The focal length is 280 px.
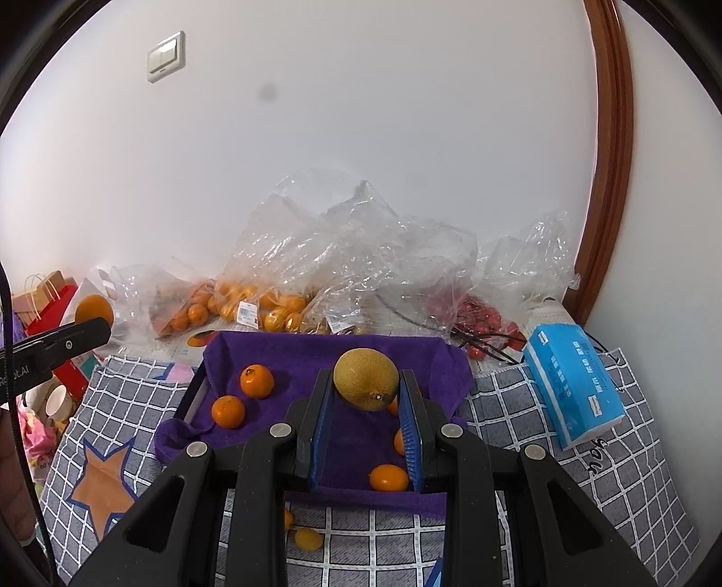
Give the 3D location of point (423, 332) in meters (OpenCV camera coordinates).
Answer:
(0.078, 0.034, 0.377)

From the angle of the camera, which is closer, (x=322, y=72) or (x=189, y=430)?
(x=189, y=430)

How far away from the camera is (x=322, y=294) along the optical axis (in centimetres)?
38.3

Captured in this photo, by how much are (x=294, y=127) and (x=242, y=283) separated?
0.872ft

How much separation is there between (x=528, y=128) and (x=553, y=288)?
0.894ft

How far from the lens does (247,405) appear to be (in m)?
0.31

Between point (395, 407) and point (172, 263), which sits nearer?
point (395, 407)

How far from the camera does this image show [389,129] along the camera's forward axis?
0.35 metres

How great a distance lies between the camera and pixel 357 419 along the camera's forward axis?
29.8cm

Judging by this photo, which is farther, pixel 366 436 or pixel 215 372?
pixel 215 372

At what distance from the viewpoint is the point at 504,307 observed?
0.40m

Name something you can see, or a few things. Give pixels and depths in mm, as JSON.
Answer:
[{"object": "yellow-brown round fruit", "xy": [367, 379], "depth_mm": 106}, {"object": "grey checked cloth", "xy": [533, 407], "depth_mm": 276}, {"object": "blue tissue pack", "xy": [576, 384], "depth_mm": 236}, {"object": "dark tray", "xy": [192, 400], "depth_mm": 297}]

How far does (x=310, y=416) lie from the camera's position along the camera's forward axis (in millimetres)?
85

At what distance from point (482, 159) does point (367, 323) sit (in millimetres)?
315

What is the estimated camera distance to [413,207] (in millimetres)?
425

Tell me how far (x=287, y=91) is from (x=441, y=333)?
425 millimetres

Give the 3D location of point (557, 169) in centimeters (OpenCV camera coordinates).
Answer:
(33.8, -24.3, 35.9)

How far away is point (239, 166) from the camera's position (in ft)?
1.26
